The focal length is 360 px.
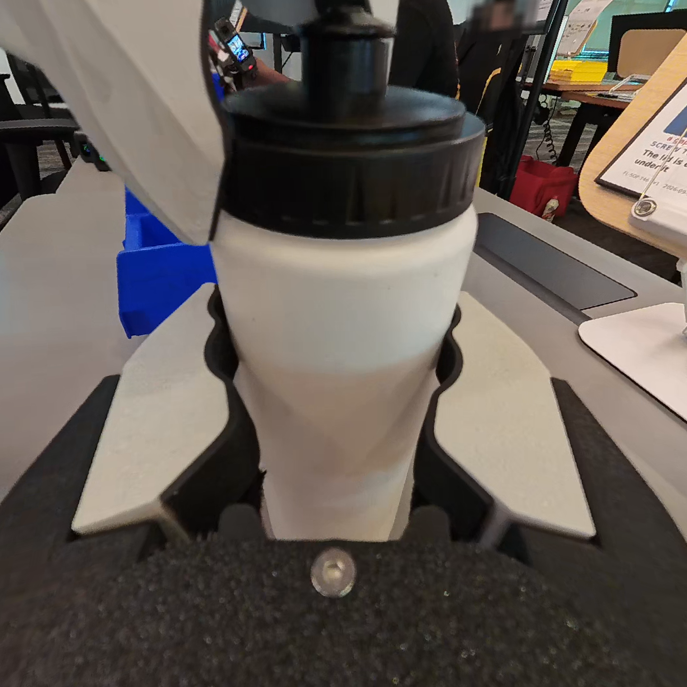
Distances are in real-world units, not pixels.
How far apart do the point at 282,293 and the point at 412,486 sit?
0.188 metres

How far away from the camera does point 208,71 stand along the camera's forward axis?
2.28 inches

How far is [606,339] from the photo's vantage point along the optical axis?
342 mm

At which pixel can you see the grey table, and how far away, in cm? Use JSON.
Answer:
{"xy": [21, 309], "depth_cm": 34.4}

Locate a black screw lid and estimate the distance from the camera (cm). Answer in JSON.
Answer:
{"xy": [350, 177], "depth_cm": 6.4}

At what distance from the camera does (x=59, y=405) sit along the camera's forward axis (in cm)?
26.3

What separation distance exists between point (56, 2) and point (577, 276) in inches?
20.02

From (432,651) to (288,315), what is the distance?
0.061 metres

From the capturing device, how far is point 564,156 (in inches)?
98.45

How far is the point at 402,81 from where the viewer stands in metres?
0.994

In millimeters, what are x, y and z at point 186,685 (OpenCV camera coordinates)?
(-17, 37, 42)

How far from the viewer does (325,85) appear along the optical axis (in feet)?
0.232

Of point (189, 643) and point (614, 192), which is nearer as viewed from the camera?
point (189, 643)

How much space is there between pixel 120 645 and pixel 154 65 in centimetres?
7.8

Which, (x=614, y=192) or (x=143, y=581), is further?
(x=614, y=192)

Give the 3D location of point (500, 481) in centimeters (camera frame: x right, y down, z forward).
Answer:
(2.8, 2.4, 6.7)

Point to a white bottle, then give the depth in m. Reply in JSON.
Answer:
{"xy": [340, 309], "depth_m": 0.079}

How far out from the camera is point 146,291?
0.849ft

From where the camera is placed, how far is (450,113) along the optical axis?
0.229 ft

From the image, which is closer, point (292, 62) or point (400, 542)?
point (400, 542)
